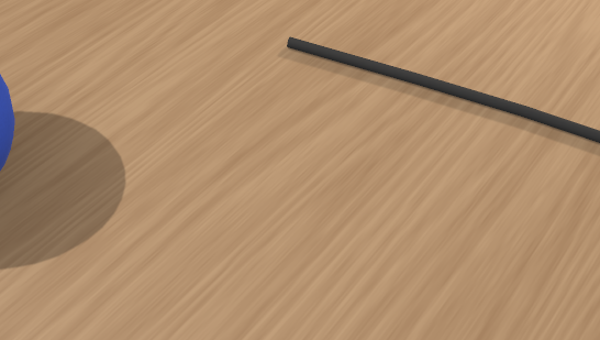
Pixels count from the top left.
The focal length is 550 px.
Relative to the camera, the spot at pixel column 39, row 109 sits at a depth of 22 centimetres.
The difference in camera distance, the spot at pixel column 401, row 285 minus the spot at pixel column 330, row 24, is -7 centimetres.
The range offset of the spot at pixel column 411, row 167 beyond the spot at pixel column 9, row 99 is 3 centimetres.
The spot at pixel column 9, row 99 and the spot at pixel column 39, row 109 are 4 centimetres apart.
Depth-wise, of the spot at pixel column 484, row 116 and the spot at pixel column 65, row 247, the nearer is the spot at pixel column 65, row 247.
